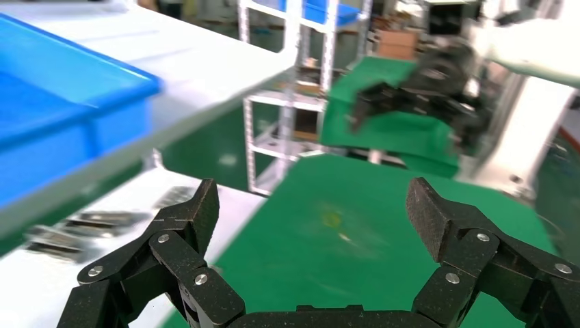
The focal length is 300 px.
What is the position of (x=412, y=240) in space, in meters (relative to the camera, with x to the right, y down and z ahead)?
(0.241, 0.143, 0.585)

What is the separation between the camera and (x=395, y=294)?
47.4 cm

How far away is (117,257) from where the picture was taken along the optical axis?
0.099 meters

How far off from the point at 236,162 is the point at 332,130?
119.0cm

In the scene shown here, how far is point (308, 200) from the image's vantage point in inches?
26.17

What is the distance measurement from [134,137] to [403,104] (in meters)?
0.284

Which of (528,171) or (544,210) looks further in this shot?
(544,210)

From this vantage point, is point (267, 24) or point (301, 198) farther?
point (267, 24)

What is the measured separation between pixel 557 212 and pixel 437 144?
5.083 feet

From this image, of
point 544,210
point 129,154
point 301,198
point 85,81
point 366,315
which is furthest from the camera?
point 544,210

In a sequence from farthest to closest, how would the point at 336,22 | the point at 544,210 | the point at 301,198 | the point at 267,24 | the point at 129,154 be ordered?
the point at 267,24 → the point at 544,210 → the point at 336,22 → the point at 301,198 → the point at 129,154

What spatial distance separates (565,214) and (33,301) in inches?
114.38

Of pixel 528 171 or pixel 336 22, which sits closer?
pixel 336 22

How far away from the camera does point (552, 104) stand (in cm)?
144.2

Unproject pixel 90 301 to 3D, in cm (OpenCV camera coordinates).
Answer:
(-5.6, 3.7, 8.2)

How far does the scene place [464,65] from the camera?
33.8 cm

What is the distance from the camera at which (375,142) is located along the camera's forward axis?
1.453m

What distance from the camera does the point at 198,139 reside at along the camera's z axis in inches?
106.57

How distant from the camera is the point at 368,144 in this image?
1.459 meters

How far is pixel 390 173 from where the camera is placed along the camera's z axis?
794mm

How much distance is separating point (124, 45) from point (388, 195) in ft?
2.079

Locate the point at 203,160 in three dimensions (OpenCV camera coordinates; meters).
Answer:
(-0.708, -0.055, 2.410)

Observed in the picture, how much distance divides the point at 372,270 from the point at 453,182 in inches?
16.84
